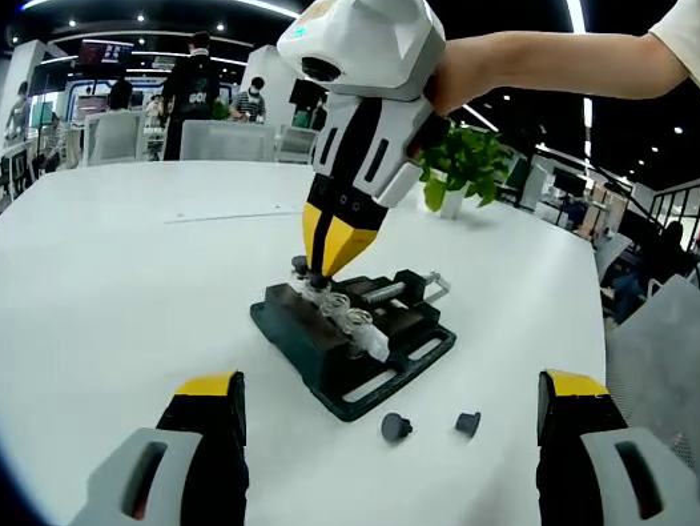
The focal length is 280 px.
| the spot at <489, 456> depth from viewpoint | 14.2 centimeters |
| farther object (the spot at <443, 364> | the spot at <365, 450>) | the spot at <443, 364> |
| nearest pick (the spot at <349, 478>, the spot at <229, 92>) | the spot at <349, 478> |
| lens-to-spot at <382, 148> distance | 15.1 centimeters |
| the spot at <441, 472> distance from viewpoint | 13.3 centimeters |
